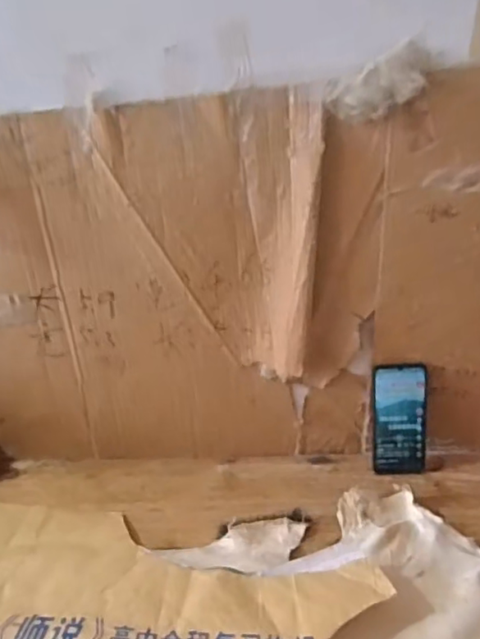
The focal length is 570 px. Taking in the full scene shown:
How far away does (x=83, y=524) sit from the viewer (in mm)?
735

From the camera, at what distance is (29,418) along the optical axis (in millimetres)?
890

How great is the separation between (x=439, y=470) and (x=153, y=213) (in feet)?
1.798

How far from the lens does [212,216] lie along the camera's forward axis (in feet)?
2.534

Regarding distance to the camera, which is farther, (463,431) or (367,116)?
(463,431)

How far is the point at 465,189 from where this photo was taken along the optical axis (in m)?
0.733

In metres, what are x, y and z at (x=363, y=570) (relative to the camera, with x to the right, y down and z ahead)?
(0.138, 0.277, 0.599)

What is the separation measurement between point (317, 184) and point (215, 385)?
1.049 ft

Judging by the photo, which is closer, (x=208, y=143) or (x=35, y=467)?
(x=208, y=143)

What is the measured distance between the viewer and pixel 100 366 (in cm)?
85.2

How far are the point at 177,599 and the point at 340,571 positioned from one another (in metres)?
0.185

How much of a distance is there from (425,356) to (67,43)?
23.90 inches

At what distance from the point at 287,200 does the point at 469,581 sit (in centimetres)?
49.9

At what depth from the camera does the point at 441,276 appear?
774 millimetres

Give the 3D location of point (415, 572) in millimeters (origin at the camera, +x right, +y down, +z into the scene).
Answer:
(205, 295, 634)

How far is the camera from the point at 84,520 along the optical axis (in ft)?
2.443

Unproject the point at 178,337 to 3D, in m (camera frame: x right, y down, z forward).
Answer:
(-0.090, 0.029, 0.830)

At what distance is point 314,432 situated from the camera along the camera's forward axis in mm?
877

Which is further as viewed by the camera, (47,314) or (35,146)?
(47,314)

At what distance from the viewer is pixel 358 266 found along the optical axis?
781 millimetres

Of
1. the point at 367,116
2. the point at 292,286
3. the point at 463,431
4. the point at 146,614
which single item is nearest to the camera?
the point at 146,614

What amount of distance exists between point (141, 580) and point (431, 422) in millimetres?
495

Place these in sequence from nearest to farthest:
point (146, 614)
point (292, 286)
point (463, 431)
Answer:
1. point (146, 614)
2. point (292, 286)
3. point (463, 431)
